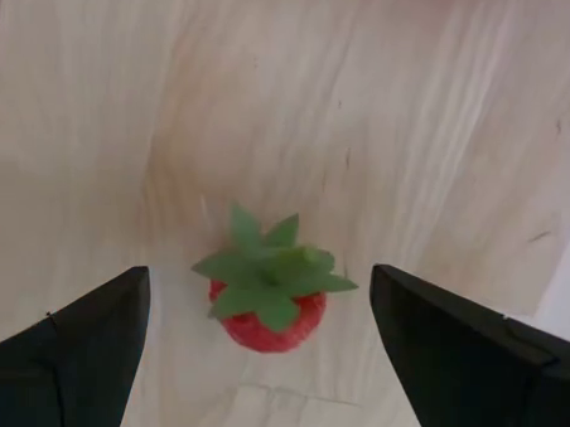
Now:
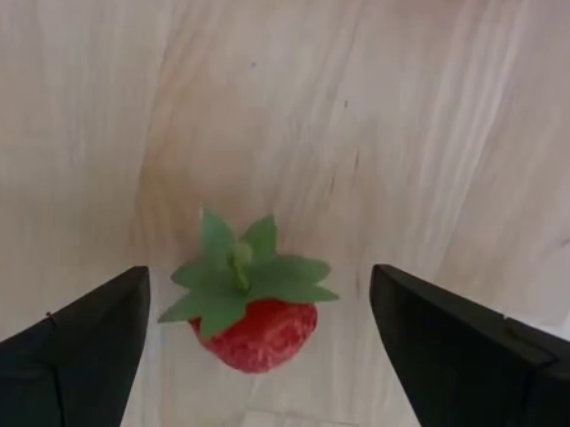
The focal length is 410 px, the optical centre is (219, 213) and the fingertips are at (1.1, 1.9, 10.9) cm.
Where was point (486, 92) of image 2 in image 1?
[470, 96]
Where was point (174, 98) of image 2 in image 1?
[181, 93]
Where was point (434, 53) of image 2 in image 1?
[424, 57]
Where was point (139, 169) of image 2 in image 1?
[146, 158]
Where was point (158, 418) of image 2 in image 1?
[157, 388]
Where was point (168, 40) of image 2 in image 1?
[177, 38]
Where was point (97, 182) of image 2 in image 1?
[107, 170]
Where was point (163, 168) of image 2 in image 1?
[168, 158]
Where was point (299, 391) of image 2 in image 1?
[290, 368]
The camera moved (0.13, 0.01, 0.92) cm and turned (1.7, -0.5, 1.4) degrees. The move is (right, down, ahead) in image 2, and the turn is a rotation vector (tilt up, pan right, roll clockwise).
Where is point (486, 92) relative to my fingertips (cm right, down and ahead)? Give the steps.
Same point in image 1: (470, 96)
Lens distortion: small
Corrected for the turn = (470, 96) rotated by (-1.7, 0.5, -1.4) degrees = (470, 102)
Shift in x = 470 − 486 = -16 px
Pixels from centre = 470 − 219 = 251 px
Depth = (focal length × move right − pixels from centre × move ahead) ÷ shift = (410 × 0.13 − 251 × 0.92) ÷ (-16) = (53.3 − 230.92) ÷ (-16) = -177.62 ÷ (-16) = 11.1 cm
Right of the camera = (x − centre x) × depth ÷ focal length = (486 − 219) × 11.1 ÷ 410 = 7.2 cm
Down from the camera = (y − centre y) × depth ÷ focal length = (92 − 213) × 11.1 ÷ 410 = -3.3 cm
From the fingertips = (right, down, depth) − fingertips = (7.2, -3.3, 11.1) − (1.1, 1.9, 10.9) = (6.1, -5.2, 0.2) cm
If I closed now, would that point be between the fingertips? no
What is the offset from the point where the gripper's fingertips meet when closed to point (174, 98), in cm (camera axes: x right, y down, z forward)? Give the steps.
Same point in image 1: (181, 93)
Lens distortion: small
Corrected for the turn = (181, 93) rotated by (-1.7, 0.5, -1.4) degrees = (182, 107)
Shift in y = 107 − 98 = 9 px, too small to triangulate
Depth by eye ≈ 10.9 cm
Right of the camera = (x − centre x) × depth ÷ focal length = (174 − 219) × 10.9 ÷ 410 = -1.2 cm
Down from the camera = (y − centre y) × depth ÷ focal length = (98 − 213) × 10.9 ÷ 410 = -3.1 cm
From the fingertips = (right, down, depth) − fingertips = (-1.2, -3.1, 10.9) − (1.1, 1.9, 10.9) = (-2.3, -5.0, 0.0) cm
If I closed now, would that point be between the fingertips? no
